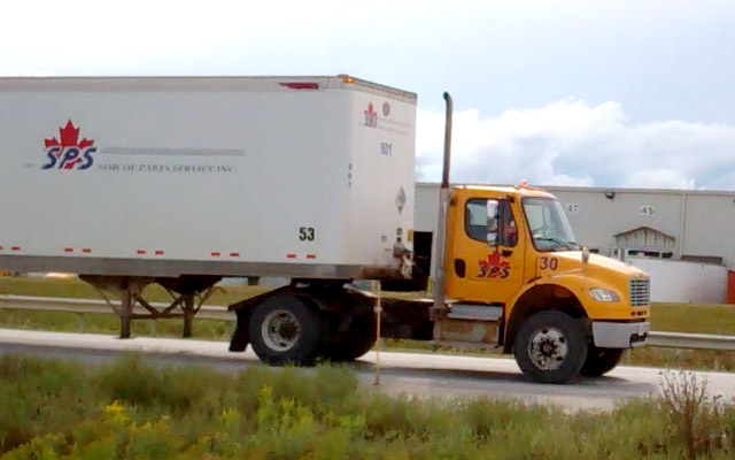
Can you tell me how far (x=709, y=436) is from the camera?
11.0 metres

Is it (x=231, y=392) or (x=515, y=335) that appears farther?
(x=515, y=335)

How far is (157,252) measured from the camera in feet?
63.3

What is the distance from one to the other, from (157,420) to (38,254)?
27.7 feet

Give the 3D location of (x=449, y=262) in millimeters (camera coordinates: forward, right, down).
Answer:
(18703, 1114, 444)

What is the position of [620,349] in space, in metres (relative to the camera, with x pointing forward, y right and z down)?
(18.08, 3.32, 1.56)

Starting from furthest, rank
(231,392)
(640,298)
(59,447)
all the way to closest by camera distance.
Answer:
(640,298) > (231,392) > (59,447)

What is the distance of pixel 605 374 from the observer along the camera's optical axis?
19766 millimetres

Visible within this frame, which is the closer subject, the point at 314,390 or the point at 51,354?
the point at 314,390

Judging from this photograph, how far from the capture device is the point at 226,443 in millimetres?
10836

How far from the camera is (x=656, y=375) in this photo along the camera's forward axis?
20.0m

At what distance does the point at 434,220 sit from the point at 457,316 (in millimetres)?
24357

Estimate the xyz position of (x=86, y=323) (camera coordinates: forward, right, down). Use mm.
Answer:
(29312, -5973, 1991)

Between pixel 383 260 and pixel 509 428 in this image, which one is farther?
pixel 383 260

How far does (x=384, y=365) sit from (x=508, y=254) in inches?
117

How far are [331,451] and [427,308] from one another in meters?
8.78

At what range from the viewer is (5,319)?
29578 millimetres

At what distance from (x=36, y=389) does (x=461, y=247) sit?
720cm

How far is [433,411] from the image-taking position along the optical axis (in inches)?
484

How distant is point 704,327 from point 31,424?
75.5ft

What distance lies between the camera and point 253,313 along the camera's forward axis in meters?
19.3

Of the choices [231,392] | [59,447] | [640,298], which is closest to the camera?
[59,447]

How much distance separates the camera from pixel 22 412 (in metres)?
11.5
